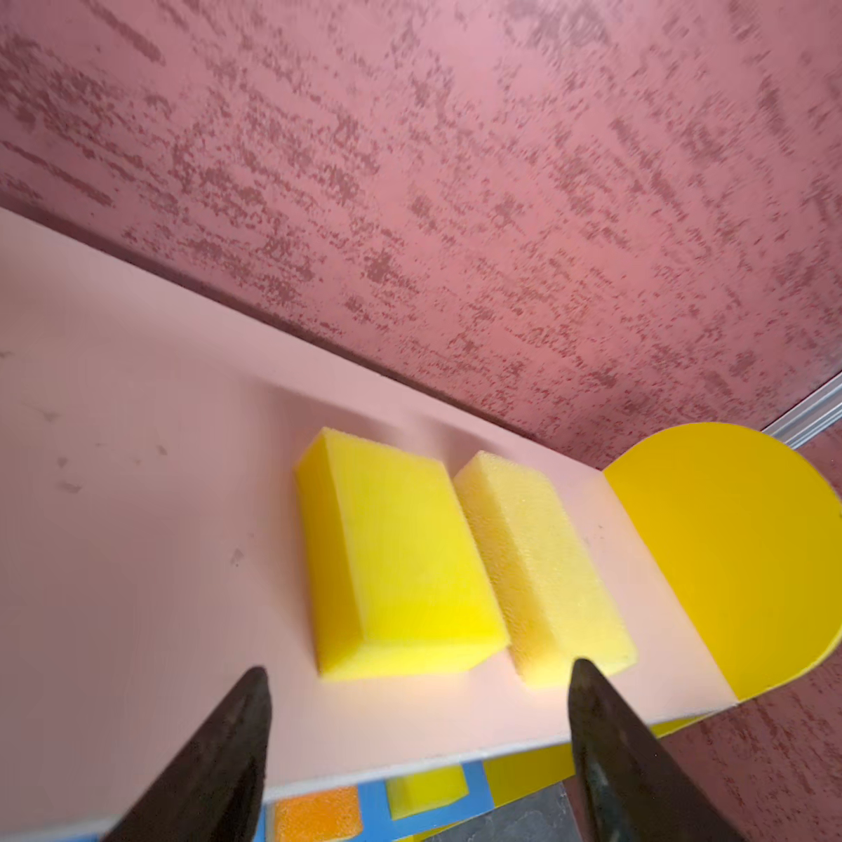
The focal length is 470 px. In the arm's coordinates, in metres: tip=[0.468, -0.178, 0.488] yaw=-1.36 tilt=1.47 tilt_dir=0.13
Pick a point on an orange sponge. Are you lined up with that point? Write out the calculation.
Orange sponge: pixel (306, 811)
Where the gripper would land if it went straight down: (261, 808)
Error right in the image: about 0.133 m
Error up in the image: about 0.089 m
Image right, in the arm's axes = (cos(yaw), sin(yaw)) = (cos(-1.36), sin(-1.36)) = (0.209, -0.978)
Image up, in the arm's axes = (-sin(yaw), cos(yaw)) = (0.978, 0.209)
Move = error right * image right + error up * image up = 0.133 * (0.209, -0.978) + 0.089 * (0.978, 0.209) = (0.115, -0.111) m
Goal = tip + move = (0.468, -0.178) + (0.115, -0.111) = (0.583, -0.289) m
Distance to move = sqrt(0.115^2 + (-0.111)^2) = 0.160 m
Lined up (within 0.02 m)? 0.160 >= 0.02, so no
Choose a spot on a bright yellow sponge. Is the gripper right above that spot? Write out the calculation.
Bright yellow sponge: pixel (427, 791)
Where the gripper would land if it went straight down: (261, 808)
Error right in the image: about 0.237 m
Error up in the image: about 0.120 m
Image right, in the arm's axes = (cos(yaw), sin(yaw)) = (cos(-1.36), sin(-1.36)) = (0.209, -0.978)
Image up, in the arm's axes = (-sin(yaw), cos(yaw)) = (0.978, 0.209)
Move = error right * image right + error up * image up = 0.237 * (0.209, -0.978) + 0.120 * (0.978, 0.209) = (0.167, -0.207) m
Goal = tip + move = (0.468, -0.178) + (0.167, -0.207) = (0.635, -0.385) m
Distance to move = sqrt(0.167^2 + (-0.207)^2) = 0.266 m
Lined up (within 0.02 m)? 0.266 >= 0.02, so no
